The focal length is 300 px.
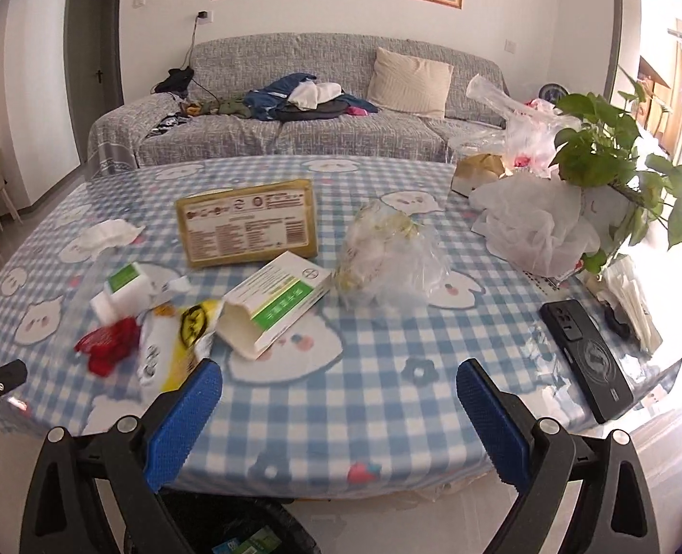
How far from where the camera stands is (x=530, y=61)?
1377mm

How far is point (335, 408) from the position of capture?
212 mm

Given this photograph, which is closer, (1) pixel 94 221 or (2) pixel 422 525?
(1) pixel 94 221

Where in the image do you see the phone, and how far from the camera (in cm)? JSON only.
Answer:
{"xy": [585, 358], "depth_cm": 23.3}

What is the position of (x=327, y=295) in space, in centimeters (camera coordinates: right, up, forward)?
(-1.3, -1.9, 30.2)

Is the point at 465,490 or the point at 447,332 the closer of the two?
the point at 447,332

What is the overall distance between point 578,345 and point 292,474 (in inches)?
12.37

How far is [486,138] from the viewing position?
49.4 centimetres

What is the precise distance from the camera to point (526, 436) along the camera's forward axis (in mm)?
61

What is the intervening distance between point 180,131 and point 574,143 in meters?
1.306

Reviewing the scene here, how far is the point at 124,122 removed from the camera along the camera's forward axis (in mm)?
874

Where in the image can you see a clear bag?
(387, 257)

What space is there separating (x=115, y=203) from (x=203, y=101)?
1.240 m

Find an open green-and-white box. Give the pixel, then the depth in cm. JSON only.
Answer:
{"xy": [272, 305], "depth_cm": 25.6}

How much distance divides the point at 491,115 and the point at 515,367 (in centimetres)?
179.8

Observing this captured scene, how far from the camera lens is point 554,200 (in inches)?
14.67

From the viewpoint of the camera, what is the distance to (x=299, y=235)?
323 millimetres

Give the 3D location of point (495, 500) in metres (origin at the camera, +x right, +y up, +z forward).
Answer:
(0.367, -0.528, 0.482)

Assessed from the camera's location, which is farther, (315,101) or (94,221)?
(315,101)

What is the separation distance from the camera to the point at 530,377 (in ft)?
0.766
